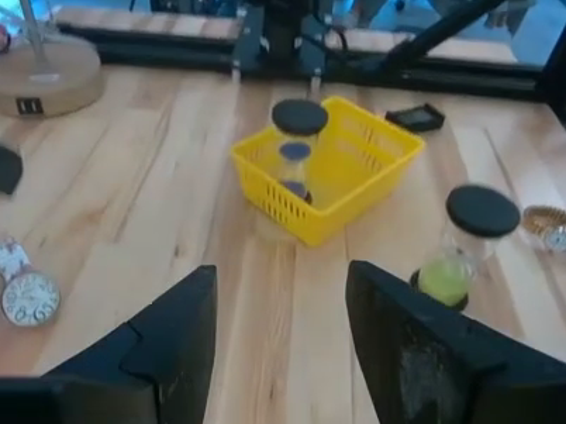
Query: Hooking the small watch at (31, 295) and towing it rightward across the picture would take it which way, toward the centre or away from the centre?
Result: Toward the centre.
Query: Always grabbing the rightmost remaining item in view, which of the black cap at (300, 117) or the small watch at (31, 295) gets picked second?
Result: The small watch.
